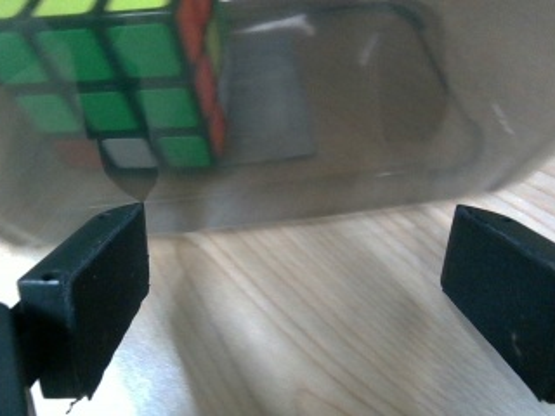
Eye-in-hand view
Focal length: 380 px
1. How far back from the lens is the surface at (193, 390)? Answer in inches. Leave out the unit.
4.0
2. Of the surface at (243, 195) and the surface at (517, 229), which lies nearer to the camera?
surface at (517, 229)
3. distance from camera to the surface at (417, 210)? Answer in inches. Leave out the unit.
5.0
